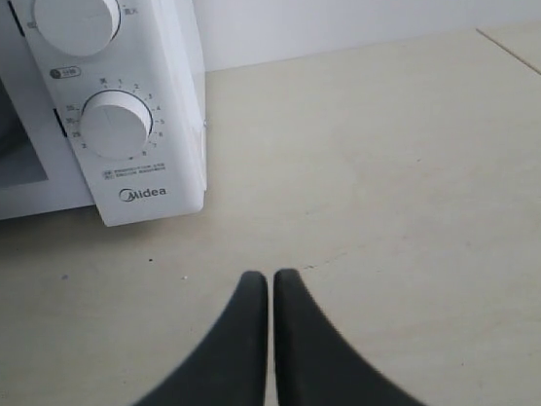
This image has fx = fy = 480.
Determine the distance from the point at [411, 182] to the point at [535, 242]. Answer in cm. 11.1 cm
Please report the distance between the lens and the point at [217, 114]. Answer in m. 0.577 m
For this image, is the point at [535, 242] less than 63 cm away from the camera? yes
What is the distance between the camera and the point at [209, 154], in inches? 20.0 in
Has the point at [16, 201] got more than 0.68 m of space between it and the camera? no
